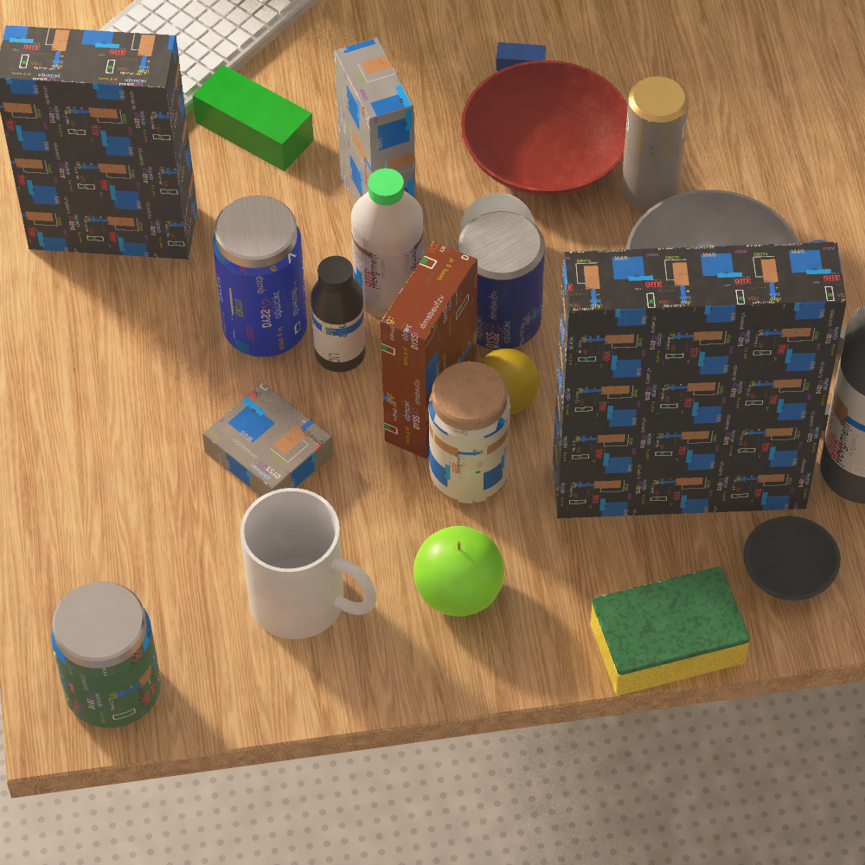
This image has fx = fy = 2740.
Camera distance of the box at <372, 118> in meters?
2.33 m
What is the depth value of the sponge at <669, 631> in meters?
2.20 m
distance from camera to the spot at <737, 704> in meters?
2.98 m
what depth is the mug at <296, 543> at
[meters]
2.27 m
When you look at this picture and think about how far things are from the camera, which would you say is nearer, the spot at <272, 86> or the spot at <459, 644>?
The spot at <459, 644>
